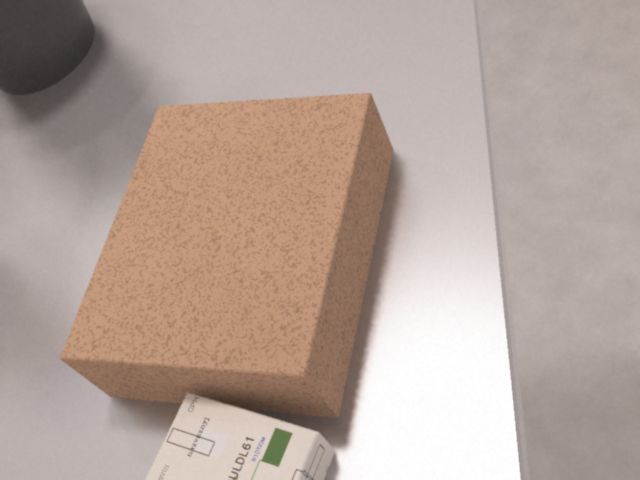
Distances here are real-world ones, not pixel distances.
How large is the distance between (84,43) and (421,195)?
324mm

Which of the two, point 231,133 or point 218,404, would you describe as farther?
point 231,133

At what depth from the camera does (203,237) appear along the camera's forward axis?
1.454ft

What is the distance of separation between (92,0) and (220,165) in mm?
308

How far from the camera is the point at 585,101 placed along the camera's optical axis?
1.548 metres

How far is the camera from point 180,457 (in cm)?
40.5

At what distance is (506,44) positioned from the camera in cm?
168.9

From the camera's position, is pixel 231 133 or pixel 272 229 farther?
pixel 231 133

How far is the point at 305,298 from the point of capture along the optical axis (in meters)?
0.401

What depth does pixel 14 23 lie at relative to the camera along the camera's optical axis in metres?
0.592

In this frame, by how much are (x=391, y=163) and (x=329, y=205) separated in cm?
8.5

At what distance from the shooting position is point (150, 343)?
0.416 meters

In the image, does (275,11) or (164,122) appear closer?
(164,122)

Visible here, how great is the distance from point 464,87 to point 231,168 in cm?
15.6

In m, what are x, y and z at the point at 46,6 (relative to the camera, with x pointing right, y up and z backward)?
(-0.197, 0.168, -0.603)

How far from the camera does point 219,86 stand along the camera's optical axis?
58.6 centimetres

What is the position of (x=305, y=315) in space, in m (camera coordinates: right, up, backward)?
(-0.007, -0.036, -0.396)
